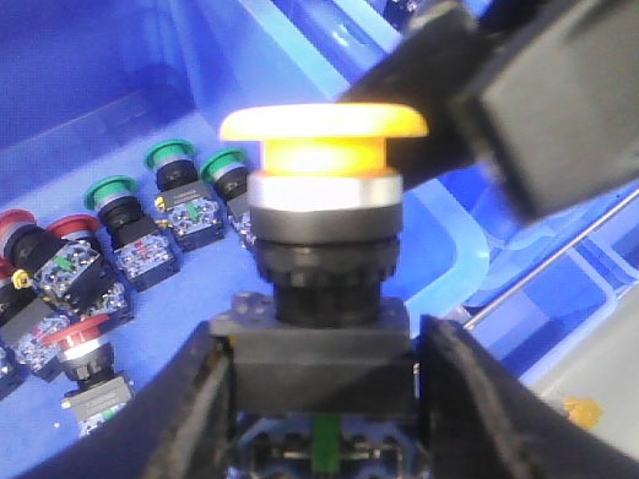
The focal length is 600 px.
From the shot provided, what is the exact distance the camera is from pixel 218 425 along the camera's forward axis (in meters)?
0.100

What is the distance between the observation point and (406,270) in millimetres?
342

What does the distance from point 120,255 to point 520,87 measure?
0.365 metres

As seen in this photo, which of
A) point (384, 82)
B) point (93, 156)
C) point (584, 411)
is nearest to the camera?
point (384, 82)

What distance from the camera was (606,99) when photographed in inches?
3.32

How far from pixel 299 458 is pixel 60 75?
16.27 inches

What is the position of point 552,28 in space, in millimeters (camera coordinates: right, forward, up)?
(32, 81, 29)

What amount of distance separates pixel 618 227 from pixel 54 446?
108.4 cm

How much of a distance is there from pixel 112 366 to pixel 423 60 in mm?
289

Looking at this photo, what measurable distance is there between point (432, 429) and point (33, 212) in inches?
16.38

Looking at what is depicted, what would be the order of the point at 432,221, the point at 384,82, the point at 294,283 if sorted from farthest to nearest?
1. the point at 432,221
2. the point at 384,82
3. the point at 294,283

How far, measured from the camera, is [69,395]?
1.175 feet

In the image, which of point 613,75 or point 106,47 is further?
point 106,47

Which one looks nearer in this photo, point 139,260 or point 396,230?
point 396,230

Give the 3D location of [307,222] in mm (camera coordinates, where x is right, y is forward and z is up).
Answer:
(-2, 100, 3)

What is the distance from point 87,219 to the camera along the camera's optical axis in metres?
0.415

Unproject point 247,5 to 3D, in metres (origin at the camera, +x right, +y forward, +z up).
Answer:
(-0.041, 0.343, 0.134)

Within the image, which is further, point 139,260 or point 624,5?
point 139,260

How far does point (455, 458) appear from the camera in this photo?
0.091 meters

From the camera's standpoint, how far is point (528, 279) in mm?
444

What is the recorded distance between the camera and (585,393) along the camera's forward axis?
1262 millimetres

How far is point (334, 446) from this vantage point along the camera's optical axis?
0.108 meters

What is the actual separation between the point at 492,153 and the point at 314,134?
1.10 inches
